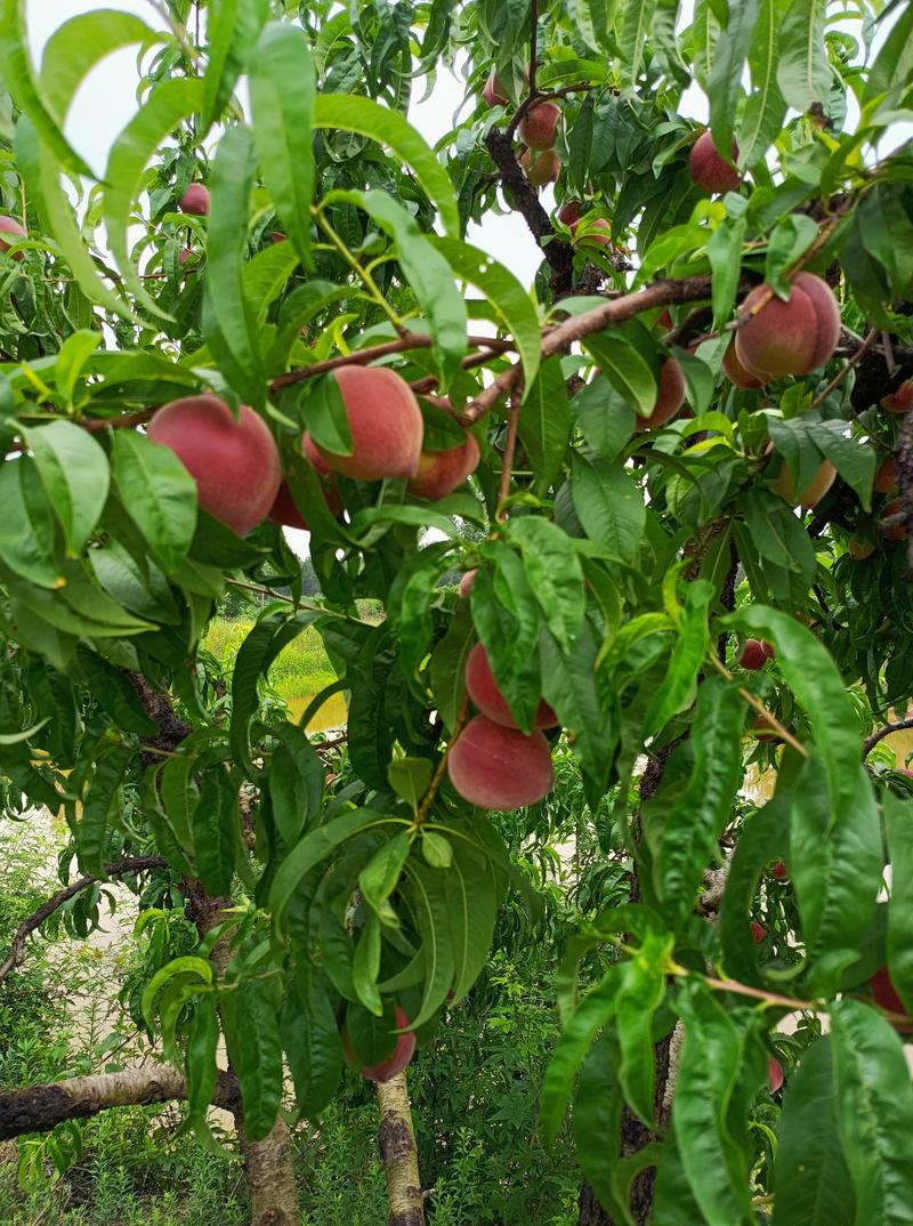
Question: Measure longest side of the peach located at column 221, row 458. (Unit: meters) Roughly is fine.
Answer: 0.07 m

Question: What's the range from the camera to the twig located at column 847, row 368? (Unit: meters) Roughly is fine.
Answer: 1.01 m

